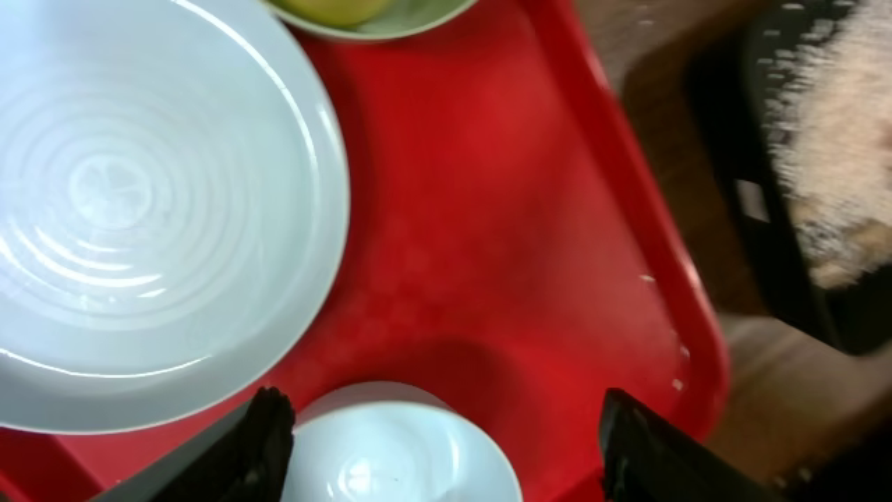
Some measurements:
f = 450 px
<question>What left-right shift would put the TCP in line with the pale-blue round plate at (126, 209)?</question>
<answer>From here, 0.128 metres to the left.</answer>
<question>Work out how far the pale-blue round plate at (126, 209) is from the camera's viewpoint.</question>
<answer>Looks like 0.179 metres.</answer>
<question>I need to know whether the small pale-blue dish at (397, 453) is less than 0.35 metres from the hand's fingertips. (yes/no)</question>
<answer>Yes</answer>
<question>What left-right shift would put the TCP in line with the red serving tray at (559, 251)?</question>
<answer>Close to 0.057 metres to the right.</answer>
